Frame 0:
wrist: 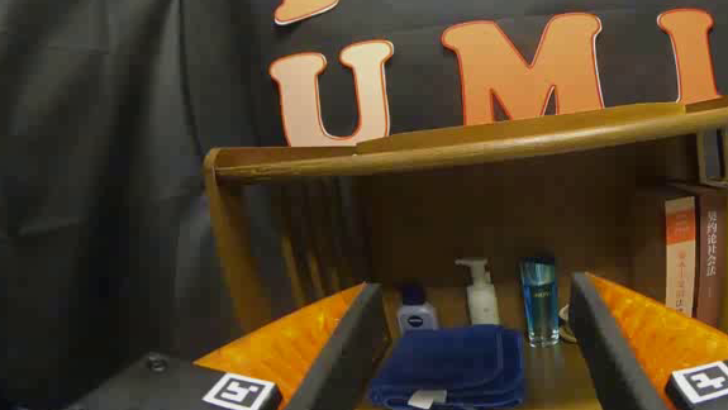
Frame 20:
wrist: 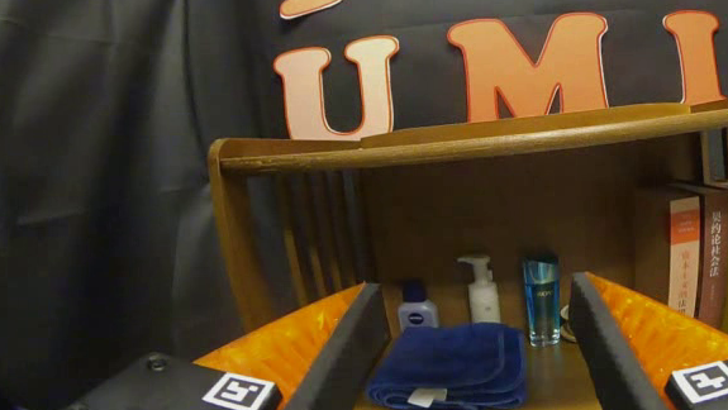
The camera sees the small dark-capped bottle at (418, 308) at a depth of 632 millimetres.
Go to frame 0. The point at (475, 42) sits 803 millimetres from the camera.
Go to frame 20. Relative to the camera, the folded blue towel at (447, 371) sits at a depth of 477 millimetres.
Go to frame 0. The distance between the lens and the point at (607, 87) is 739 millimetres.
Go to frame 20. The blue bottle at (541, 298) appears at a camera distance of 564 millimetres.
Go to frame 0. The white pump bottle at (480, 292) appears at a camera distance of 608 millimetres.
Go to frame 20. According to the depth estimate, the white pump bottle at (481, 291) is 605 millimetres from the camera.
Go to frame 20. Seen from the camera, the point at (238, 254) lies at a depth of 342 millimetres.
